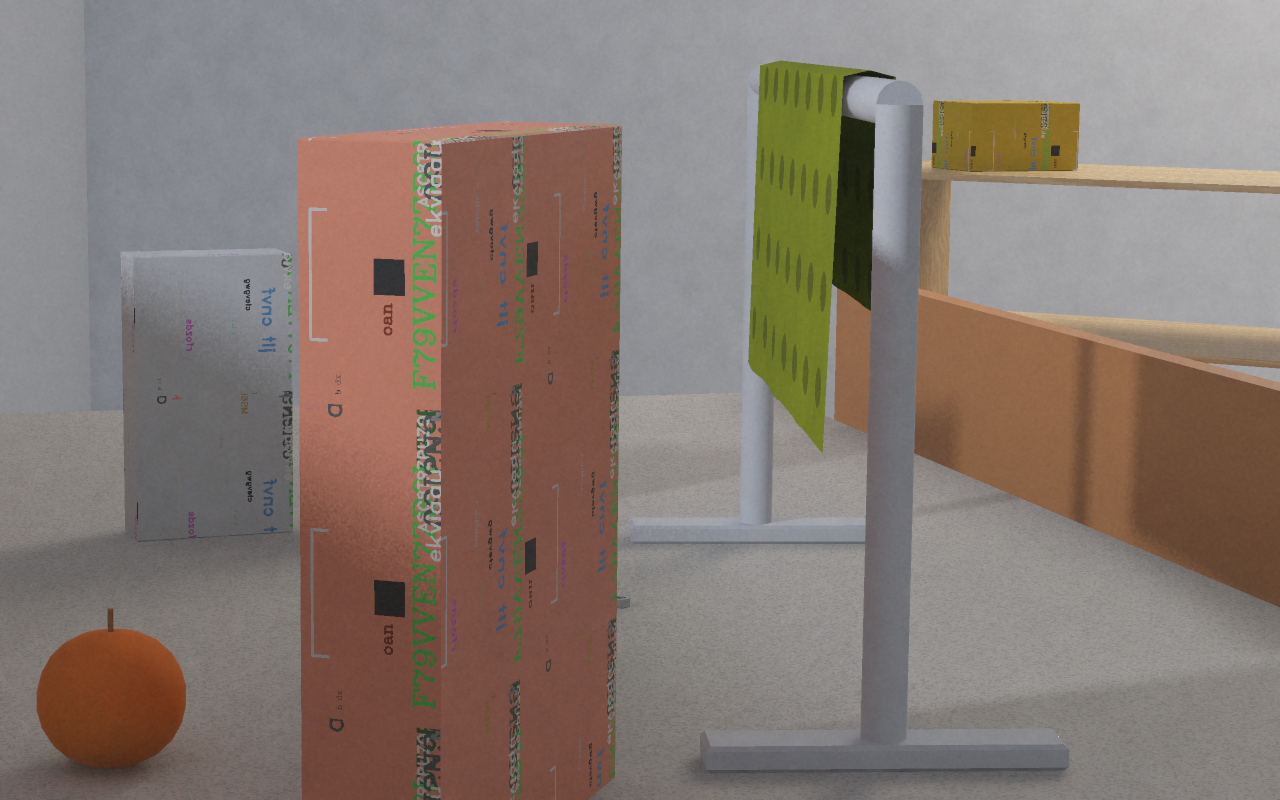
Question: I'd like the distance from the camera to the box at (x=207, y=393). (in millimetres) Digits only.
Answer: 1637

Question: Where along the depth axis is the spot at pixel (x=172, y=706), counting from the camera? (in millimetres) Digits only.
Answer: 1128

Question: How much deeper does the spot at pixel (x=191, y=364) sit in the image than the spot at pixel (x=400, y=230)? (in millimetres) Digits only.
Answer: 713

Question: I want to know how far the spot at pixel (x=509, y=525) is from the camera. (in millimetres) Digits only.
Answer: 992

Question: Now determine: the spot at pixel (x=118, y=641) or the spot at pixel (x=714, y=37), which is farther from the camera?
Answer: spot at pixel (x=714, y=37)

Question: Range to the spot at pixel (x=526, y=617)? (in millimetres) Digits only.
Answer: 1016

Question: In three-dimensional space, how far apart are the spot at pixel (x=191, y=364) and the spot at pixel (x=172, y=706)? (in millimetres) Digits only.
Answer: 532

